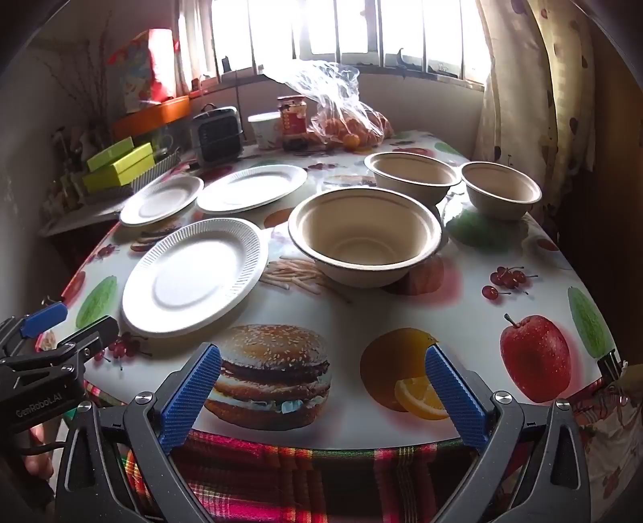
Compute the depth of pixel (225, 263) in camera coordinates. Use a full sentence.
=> In camera coordinates, pixel (225, 263) has a depth of 24.7 centimeters.
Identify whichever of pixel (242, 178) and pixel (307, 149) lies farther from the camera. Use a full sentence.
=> Between pixel (242, 178) and pixel (307, 149), the greater distance from the camera belongs to pixel (307, 149).
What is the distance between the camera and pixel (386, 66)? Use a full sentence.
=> The photo places pixel (386, 66) at a depth of 56.9 centimeters.
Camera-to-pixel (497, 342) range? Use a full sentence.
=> Pixel (497, 342) sits 15.8 centimeters from the camera.
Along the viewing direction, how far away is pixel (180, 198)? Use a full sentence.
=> From the lens, pixel (180, 198) is about 38.8 centimeters away.
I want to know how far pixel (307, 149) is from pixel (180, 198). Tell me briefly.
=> Straight-line distance, pixel (307, 149) to pixel (180, 198): 30.9 centimeters.
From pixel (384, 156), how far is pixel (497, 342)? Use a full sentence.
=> The distance separating pixel (384, 156) and pixel (497, 342) is roughly 29.2 centimeters.
